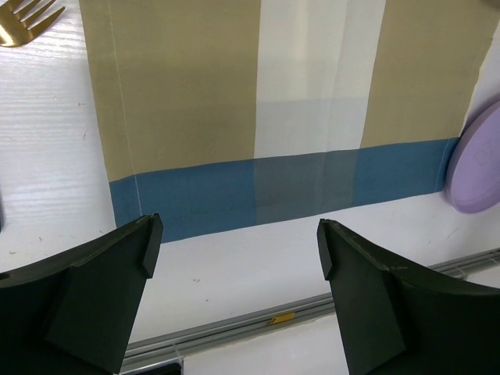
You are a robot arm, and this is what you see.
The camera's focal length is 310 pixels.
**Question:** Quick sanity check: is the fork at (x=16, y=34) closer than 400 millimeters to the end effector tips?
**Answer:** Yes.

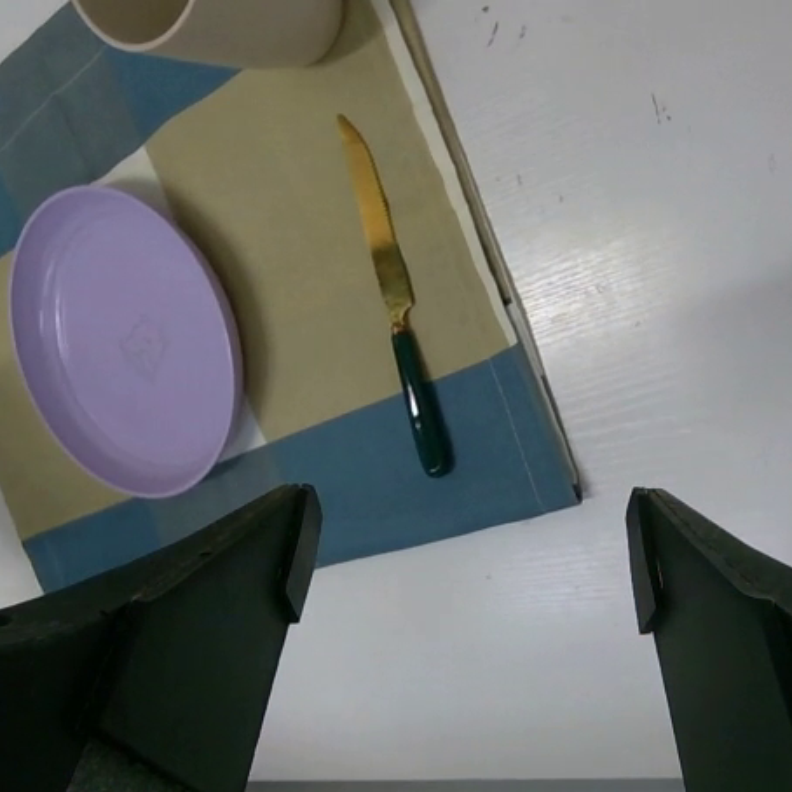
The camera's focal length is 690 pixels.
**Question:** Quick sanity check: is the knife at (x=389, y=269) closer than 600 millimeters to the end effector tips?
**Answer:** Yes.

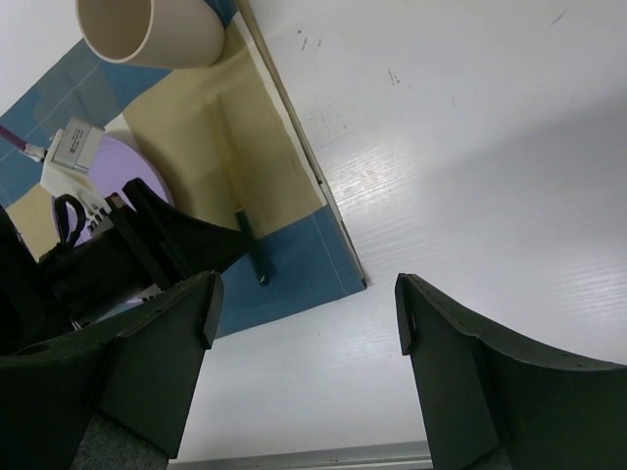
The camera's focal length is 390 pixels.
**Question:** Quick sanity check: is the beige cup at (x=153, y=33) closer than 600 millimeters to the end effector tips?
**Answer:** Yes.

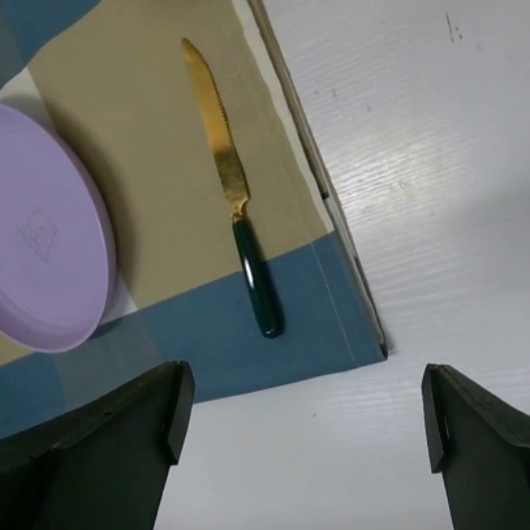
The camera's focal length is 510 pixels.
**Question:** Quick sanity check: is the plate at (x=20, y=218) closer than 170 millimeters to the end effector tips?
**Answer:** No.

